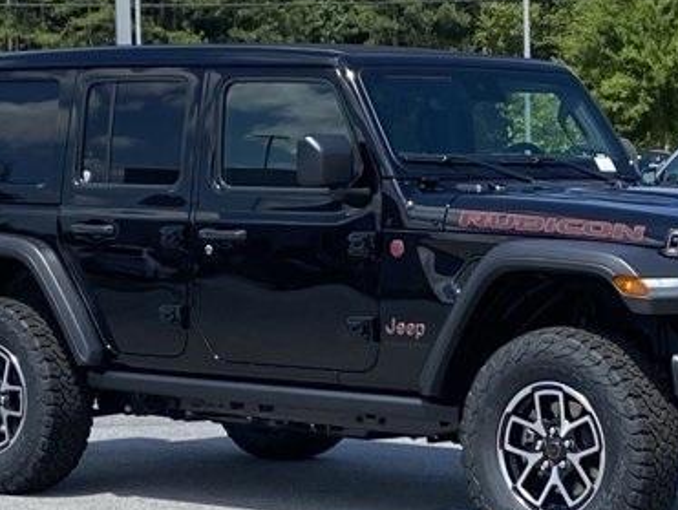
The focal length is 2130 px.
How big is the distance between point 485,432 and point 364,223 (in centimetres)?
105

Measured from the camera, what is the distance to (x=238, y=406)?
8.93 meters

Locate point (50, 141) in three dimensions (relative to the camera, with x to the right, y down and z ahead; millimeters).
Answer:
(-1311, -515, 9784)

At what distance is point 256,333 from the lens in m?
8.82

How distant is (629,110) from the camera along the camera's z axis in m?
49.3

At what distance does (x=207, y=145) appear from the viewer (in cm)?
915

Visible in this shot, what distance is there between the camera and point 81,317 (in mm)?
9386

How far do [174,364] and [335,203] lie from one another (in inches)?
44.5

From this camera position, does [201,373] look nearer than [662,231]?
No

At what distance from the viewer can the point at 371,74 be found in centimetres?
885

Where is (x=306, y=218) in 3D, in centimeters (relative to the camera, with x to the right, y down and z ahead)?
(-13, -15, 865)

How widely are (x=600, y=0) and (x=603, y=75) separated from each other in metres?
1.80

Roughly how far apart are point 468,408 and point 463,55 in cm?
204

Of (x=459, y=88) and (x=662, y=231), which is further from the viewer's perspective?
(x=459, y=88)

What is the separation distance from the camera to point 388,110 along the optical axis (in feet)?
28.7

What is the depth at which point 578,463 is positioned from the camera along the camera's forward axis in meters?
7.74

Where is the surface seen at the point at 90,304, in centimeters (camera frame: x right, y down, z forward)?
(-109, 22, 946)

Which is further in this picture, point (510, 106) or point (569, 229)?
point (510, 106)

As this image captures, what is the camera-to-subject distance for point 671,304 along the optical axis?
291 inches

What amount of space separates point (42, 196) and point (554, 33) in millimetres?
67708

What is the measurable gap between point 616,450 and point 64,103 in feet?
11.3
